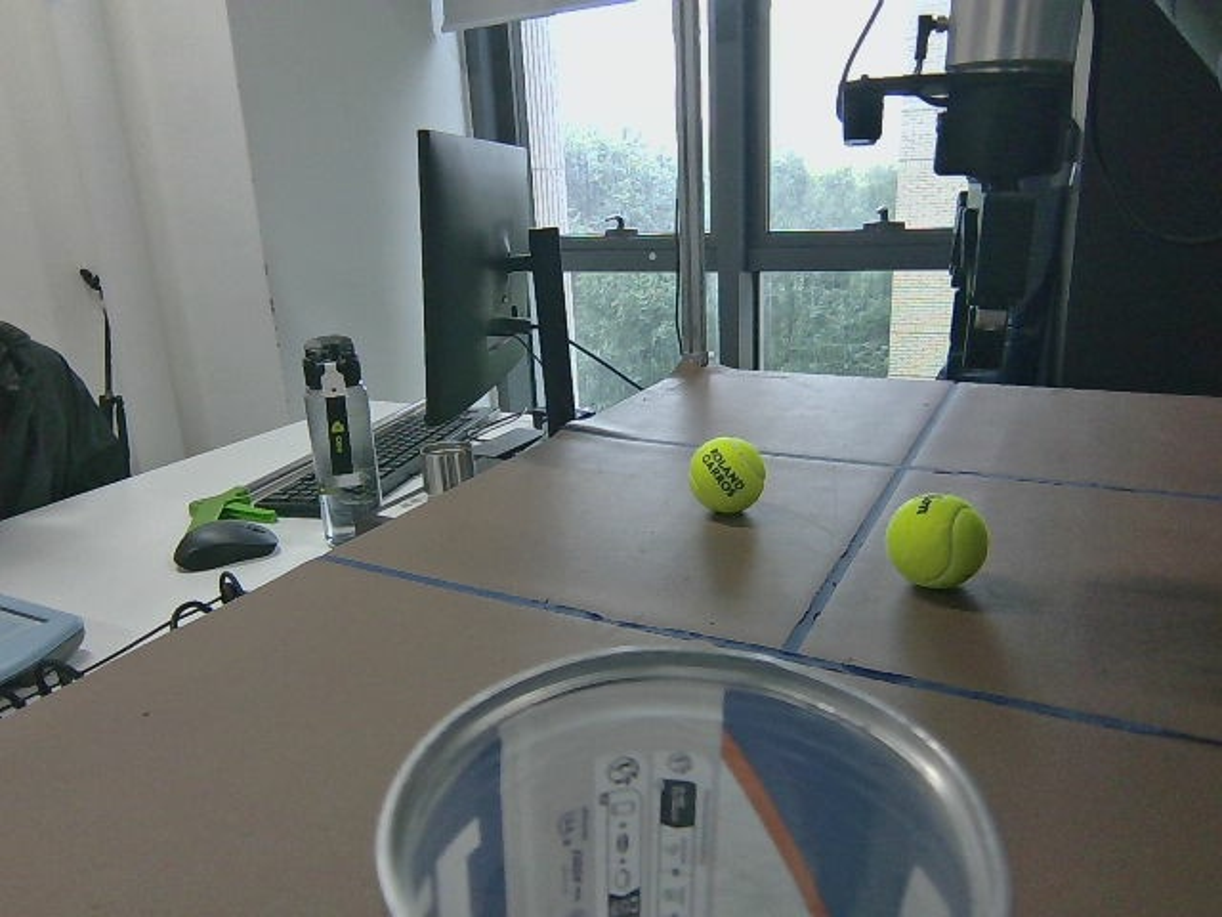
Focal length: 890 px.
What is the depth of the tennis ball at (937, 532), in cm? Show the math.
True size: about 6.5 cm
Edge pixels: (937, 493), (937, 587)
Apparent size = 587 - 493 = 94 px
Distance from the camera = focal length * true size / apparent size = 890 * 6.5 / 94 = 61.5 cm
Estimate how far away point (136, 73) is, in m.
2.17
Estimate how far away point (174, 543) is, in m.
1.05
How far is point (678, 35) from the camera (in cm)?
123.0
